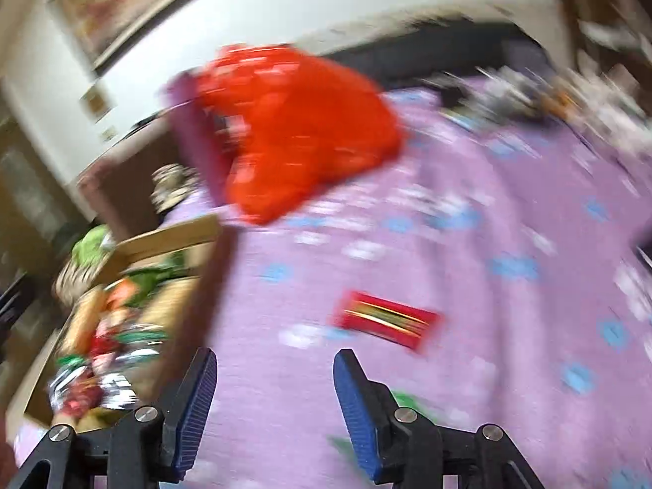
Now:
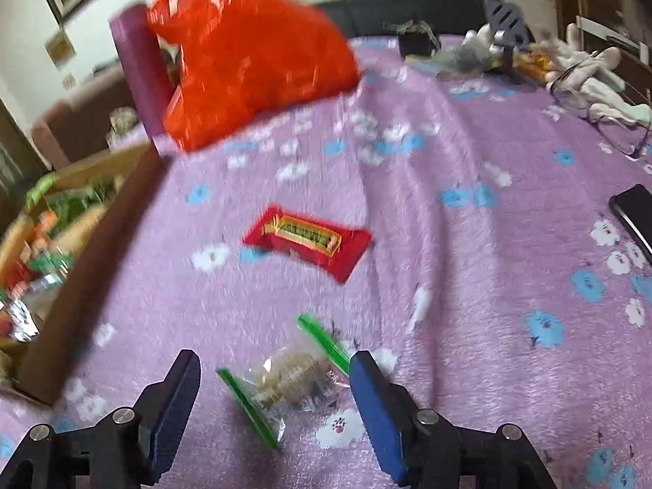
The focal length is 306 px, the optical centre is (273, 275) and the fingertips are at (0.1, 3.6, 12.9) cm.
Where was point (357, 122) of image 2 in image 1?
[415, 196]
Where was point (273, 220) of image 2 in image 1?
[355, 301]
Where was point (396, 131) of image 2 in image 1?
[449, 204]
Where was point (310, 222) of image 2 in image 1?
[387, 304]
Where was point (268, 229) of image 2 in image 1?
[351, 309]
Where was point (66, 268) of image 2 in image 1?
[158, 342]
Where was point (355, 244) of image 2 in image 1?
[428, 323]
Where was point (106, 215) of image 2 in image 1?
[191, 291]
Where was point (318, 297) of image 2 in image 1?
[401, 370]
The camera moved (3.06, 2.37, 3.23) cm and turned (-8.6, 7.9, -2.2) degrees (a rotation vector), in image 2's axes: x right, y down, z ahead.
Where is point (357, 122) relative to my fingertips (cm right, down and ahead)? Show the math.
Same point in image 1: (415, 196)
Lens distortion: too large to triangulate
Estimated depth ~ 24.0 cm
Right of the camera ~ 7.5 cm
Down from the camera ~ -13.6 cm
From the fingertips = (right, down, depth) - fingertips = (7.5, -13.6, 24.0) - (0.1, 3.6, 12.9) = (7.4, -17.2, 11.1) cm
Between the fingers? no
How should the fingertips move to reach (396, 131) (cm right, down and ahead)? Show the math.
Same point in image 1: (449, 204)
Lens distortion: too large to triangulate
Estimated depth ~ 22.8 cm
Right of the camera ~ 10.7 cm
Down from the camera ~ -12.5 cm
From the fingertips = (right, down, depth) - fingertips = (10.7, -12.5, 22.8) - (0.1, 3.6, 12.9) = (10.6, -16.1, 9.9) cm
Between the fingers? no
